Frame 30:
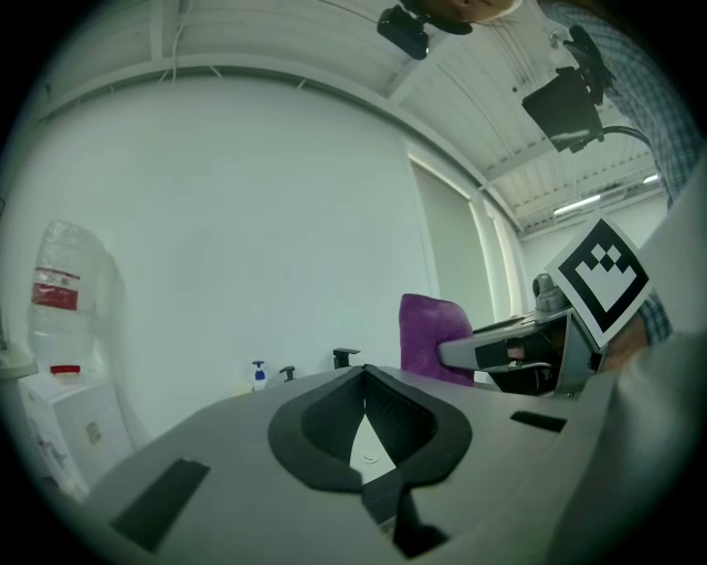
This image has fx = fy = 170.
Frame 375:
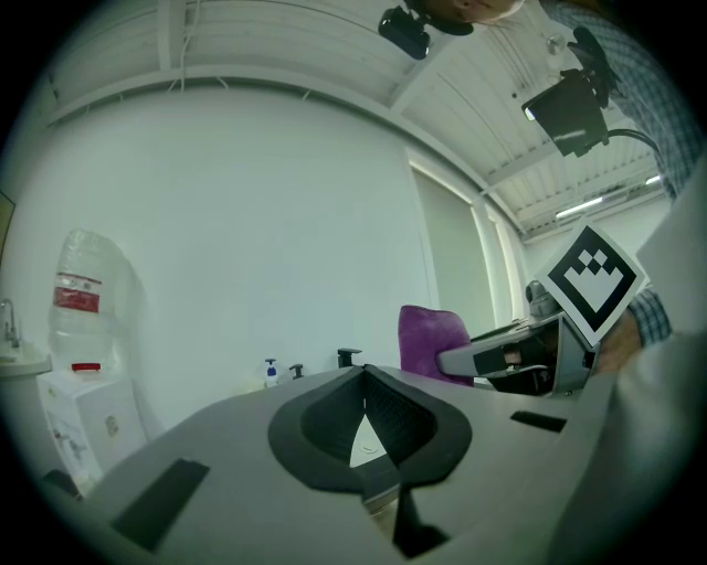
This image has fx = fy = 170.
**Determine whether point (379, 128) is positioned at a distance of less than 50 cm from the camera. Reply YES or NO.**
NO

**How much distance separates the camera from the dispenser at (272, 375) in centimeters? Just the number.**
51.9

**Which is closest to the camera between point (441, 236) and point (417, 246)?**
point (417, 246)

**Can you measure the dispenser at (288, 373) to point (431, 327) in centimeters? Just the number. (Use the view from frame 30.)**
54.6

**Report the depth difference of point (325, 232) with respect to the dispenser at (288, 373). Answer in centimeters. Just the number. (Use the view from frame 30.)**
18.9

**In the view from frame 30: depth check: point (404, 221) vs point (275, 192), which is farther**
point (404, 221)

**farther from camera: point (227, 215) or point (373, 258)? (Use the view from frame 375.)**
point (373, 258)

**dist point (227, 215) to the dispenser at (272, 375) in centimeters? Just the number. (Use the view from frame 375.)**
67.4

